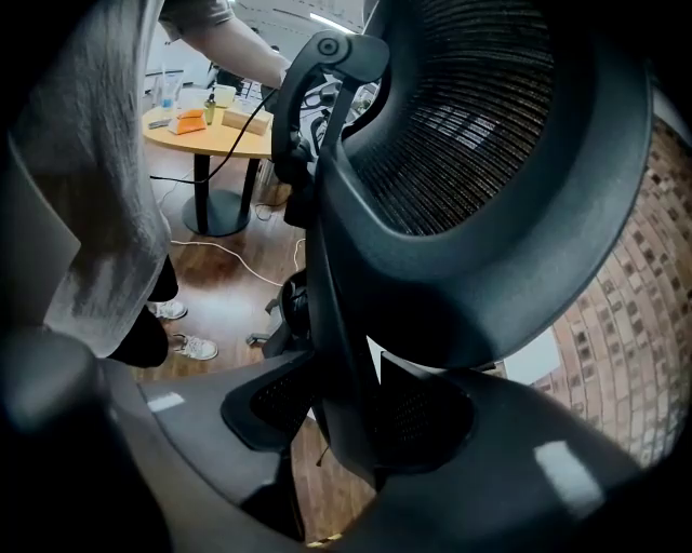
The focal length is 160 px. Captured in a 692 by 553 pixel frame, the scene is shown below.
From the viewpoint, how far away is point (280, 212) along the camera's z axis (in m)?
1.448

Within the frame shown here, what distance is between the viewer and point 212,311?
78.0 centimetres

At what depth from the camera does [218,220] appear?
1.029 m

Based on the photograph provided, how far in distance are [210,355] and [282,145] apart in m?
1.010

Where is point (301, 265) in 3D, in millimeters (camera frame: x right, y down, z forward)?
(-376, -75, 1295)

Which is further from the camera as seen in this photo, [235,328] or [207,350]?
[235,328]

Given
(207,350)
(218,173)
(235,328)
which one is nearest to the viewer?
(207,350)

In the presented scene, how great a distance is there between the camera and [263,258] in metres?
1.130

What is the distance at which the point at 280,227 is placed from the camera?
136.2cm

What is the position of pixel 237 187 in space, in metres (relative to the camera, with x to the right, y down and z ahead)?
(-1.065, -0.843, 1.293)

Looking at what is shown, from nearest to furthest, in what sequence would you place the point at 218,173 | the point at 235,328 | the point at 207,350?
the point at 207,350 < the point at 235,328 < the point at 218,173

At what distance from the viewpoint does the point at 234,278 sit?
0.941 m

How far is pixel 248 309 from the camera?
0.911 m

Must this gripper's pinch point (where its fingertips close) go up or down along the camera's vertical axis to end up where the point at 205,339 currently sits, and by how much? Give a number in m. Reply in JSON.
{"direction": "down", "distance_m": 0.307}

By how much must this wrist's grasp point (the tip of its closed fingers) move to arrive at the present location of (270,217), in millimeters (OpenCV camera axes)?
(-684, -566, 1243)

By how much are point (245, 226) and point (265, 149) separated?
0.762 m

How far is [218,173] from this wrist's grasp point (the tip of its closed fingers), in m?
2.030

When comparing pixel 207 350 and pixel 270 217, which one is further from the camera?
pixel 270 217

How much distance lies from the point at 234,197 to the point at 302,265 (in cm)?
89.2

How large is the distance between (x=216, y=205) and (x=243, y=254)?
52.9 cm

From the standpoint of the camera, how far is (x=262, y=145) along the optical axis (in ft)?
1.927

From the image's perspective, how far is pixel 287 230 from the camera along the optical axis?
4.545 feet

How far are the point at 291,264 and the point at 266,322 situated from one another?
19.49 inches

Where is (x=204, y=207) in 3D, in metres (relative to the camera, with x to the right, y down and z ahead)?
(-0.918, -0.429, 0.809)

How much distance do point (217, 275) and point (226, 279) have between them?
0.199 ft

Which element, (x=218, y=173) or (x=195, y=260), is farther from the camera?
(x=218, y=173)
